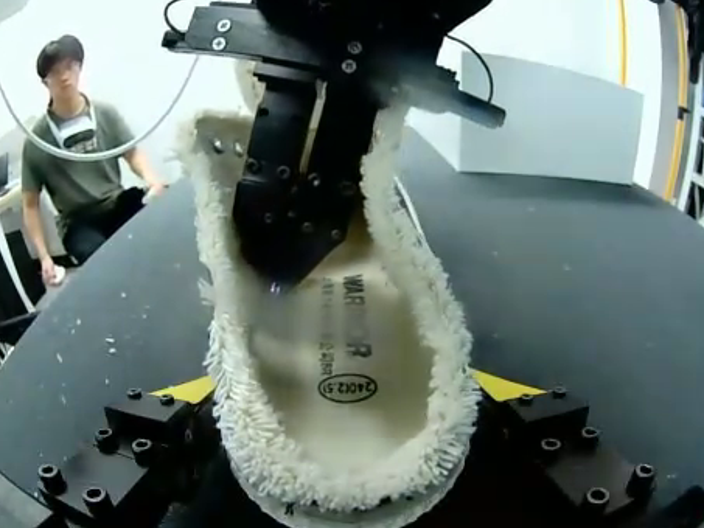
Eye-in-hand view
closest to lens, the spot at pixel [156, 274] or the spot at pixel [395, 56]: The spot at pixel [395, 56]
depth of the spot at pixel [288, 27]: 8.9 cm
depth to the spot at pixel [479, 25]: 116.6 cm
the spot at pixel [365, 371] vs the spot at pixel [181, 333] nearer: The spot at pixel [365, 371]
